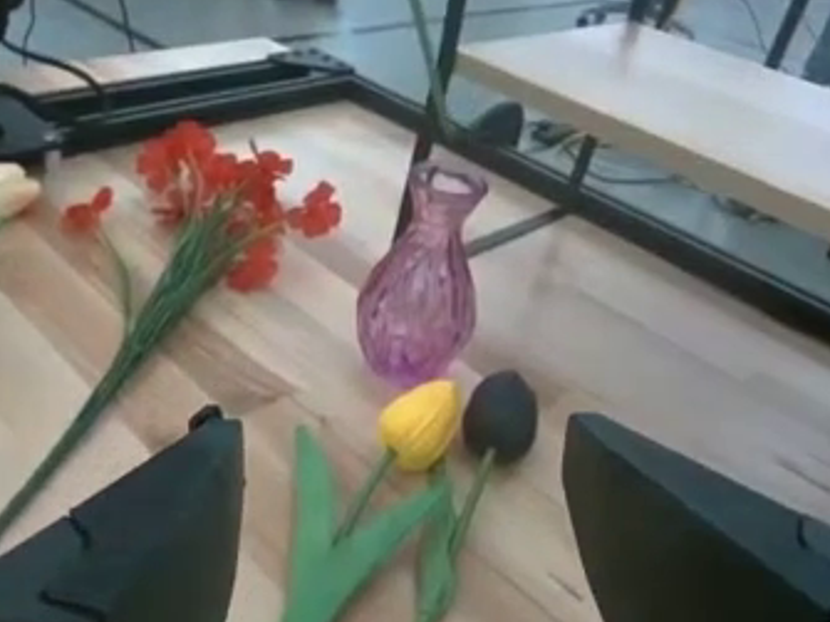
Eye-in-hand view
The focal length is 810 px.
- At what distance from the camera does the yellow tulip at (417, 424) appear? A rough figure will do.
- 14 inches
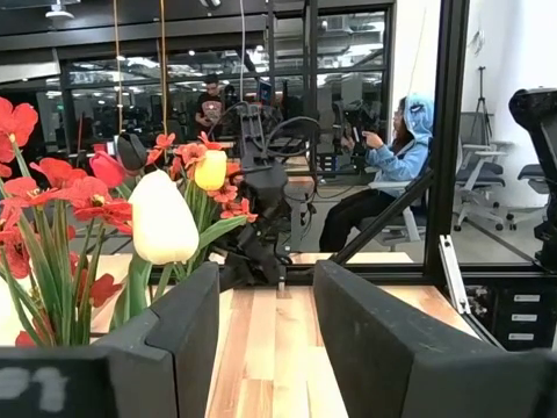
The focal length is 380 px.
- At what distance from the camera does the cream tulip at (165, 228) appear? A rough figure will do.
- 8 inches
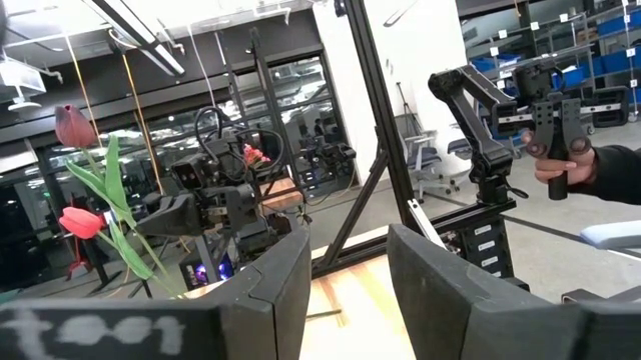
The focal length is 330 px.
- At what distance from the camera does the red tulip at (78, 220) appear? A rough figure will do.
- 16 inches
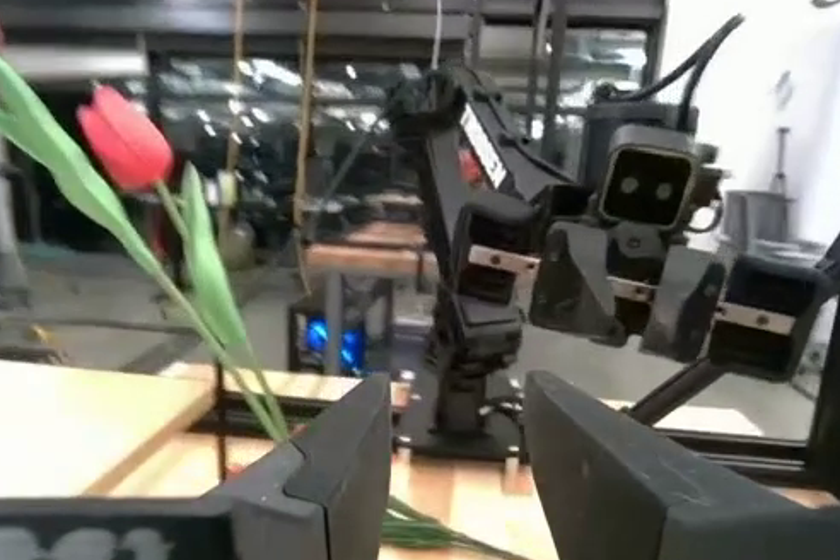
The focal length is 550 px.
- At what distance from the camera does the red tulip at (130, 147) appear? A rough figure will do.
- 10 inches
